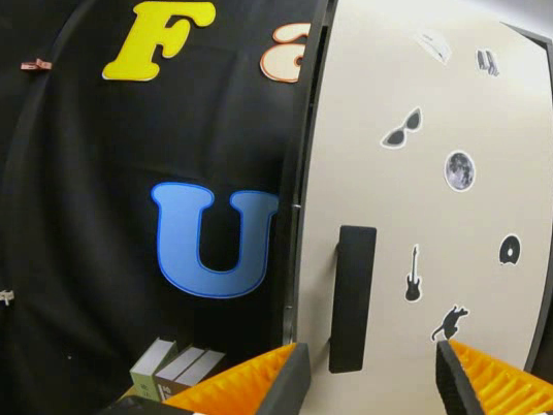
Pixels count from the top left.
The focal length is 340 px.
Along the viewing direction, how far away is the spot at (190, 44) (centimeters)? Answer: 80.7 centimetres.
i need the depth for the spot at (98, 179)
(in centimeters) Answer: 79.2 centimetres.
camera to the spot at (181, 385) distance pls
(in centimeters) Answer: 46.1 centimetres.
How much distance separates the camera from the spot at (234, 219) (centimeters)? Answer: 81.5 centimetres.
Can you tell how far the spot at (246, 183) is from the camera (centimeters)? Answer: 81.7 centimetres.
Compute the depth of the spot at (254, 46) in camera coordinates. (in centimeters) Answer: 82.0 centimetres.
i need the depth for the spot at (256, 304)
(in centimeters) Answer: 81.4 centimetres.
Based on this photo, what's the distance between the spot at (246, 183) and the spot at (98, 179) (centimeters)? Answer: 40.9 centimetres.
